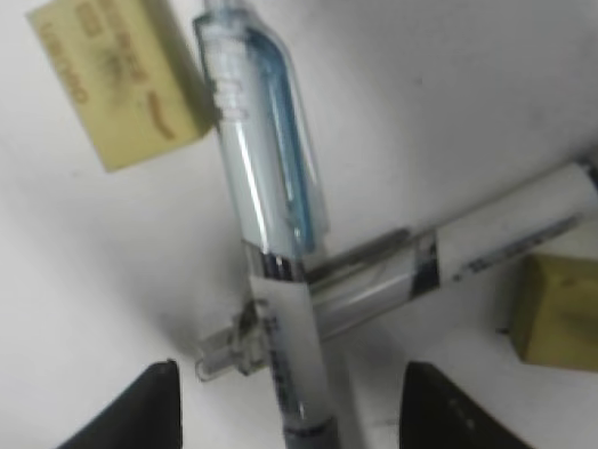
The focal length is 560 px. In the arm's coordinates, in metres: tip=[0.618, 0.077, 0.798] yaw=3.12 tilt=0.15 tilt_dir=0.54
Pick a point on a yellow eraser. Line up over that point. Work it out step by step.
Yellow eraser: at (118, 53)
Spot straight below the gripper: (289, 418)
Error right in the image: about -0.034 m
Error up in the image: about 0.072 m
Image right, in the arm's axes = (cos(yaw), sin(yaw)) = (cos(3.12), sin(3.12)) = (-1.000, 0.022)
Image up, in the arm's axes = (-sin(yaw), cos(yaw)) = (-0.022, -1.000)
Move = error right * image right + error up * image up = -0.034 * (-1.000, 0.022) + 0.072 * (-0.022, -1.000) = (0.032, -0.073) m
Target = tip + move = (0.618, 0.077) + (0.032, -0.073) = (0.650, 0.004) m
Length of the move = sqrt(0.032^2 + (-0.073)^2) = 0.080 m
Lined up to begin with (within 0.02 m)? 0.080 >= 0.02, so no
